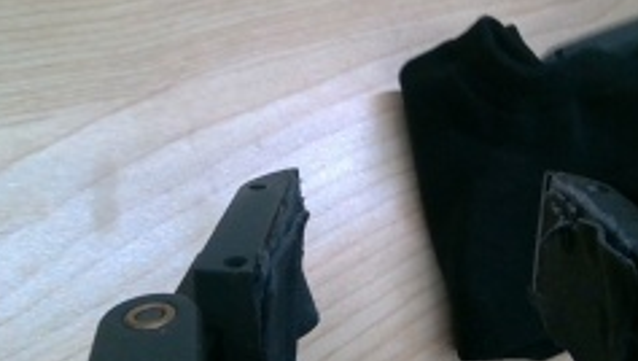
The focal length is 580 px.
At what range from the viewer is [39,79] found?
14.7 centimetres

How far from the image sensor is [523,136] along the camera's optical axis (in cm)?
16.4

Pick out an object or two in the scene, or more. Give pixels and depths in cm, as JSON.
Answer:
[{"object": "cloth", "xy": [545, 141], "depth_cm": 16.5}]

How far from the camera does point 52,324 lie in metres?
0.13

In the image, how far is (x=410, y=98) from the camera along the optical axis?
0.17m

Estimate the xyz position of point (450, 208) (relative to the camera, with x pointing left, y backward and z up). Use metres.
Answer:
(-0.037, -0.161, -0.008)

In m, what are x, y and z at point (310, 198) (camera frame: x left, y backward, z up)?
(0.002, -0.156, -0.005)

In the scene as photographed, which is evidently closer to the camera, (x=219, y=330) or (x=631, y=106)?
(x=219, y=330)

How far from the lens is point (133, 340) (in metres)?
0.07

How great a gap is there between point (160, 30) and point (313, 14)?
0.04 meters

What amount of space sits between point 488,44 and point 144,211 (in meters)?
0.10

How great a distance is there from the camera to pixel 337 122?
0.17 meters

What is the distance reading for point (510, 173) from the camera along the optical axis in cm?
16.2

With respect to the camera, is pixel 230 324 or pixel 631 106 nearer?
pixel 230 324

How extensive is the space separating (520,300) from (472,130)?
4.9 cm

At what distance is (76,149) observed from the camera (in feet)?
0.47

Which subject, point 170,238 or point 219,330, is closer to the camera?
point 219,330

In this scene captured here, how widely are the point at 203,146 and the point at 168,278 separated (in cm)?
3.5
